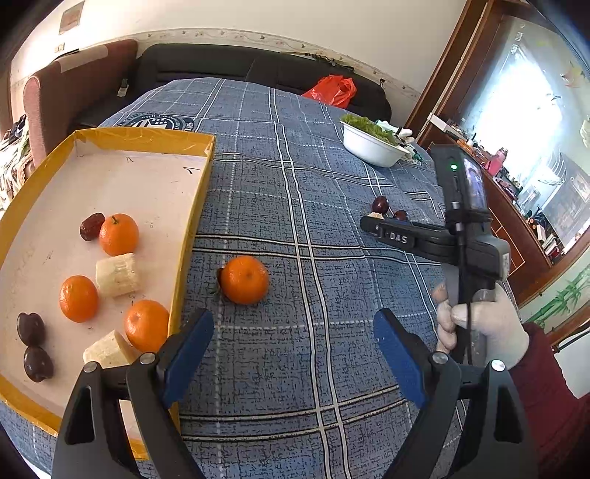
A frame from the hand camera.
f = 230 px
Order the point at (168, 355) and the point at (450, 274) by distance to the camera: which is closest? The point at (168, 355).
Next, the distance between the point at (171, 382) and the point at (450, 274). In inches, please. 8.4 inches.
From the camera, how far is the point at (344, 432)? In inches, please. 4.8 inches.
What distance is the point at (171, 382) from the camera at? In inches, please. 2.4 inches.
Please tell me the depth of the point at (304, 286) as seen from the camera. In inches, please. 8.0 inches.
